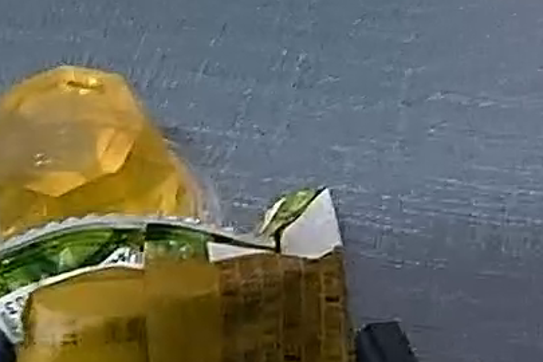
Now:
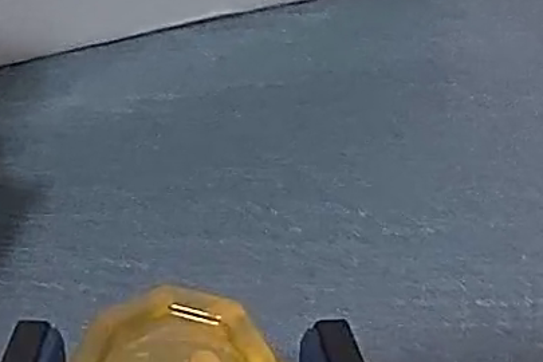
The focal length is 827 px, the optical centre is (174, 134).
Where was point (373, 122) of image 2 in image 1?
out of view
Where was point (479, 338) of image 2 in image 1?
out of view
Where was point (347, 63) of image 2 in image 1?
out of view
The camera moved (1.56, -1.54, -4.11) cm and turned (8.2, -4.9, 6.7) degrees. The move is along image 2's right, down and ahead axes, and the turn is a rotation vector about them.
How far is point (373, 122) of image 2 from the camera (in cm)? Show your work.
Same point in image 1: out of view, so can't triangulate
Depth: about 22.5 cm
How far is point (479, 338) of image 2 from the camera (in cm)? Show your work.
Same point in image 1: out of view, so can't triangulate
Depth: about 16.8 cm
